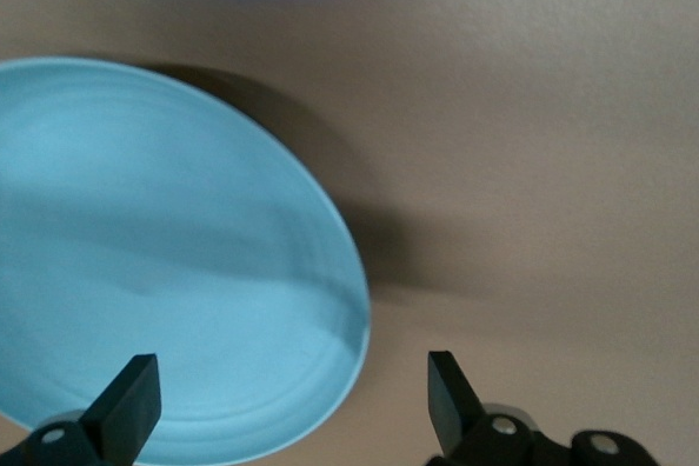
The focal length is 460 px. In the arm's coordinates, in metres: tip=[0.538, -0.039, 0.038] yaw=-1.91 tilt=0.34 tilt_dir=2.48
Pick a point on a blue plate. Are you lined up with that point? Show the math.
Blue plate: pixel (127, 219)
Where the gripper would land: (306, 301)
Gap right in the image: about -0.075 m
Gap up in the image: about 0.034 m
Image right, in the arm's axes = (cos(yaw), sin(yaw)) = (cos(-1.91), sin(-1.91)) = (-0.333, -0.943)
Image up, in the arm's axes = (-sin(yaw), cos(yaw)) = (0.943, -0.333)
Move = gap right * image right + gap up * image up = -0.075 * (-0.333, -0.943) + 0.034 * (0.943, -0.333) = (0.057, 0.059) m
Target = tip + move = (0.538, -0.039) + (0.057, 0.059) = (0.595, 0.020) m
Distance to move = sqrt(0.057^2 + 0.059^2) = 0.082 m
Lined up (within 0.02 m)? 0.082 >= 0.02, so no
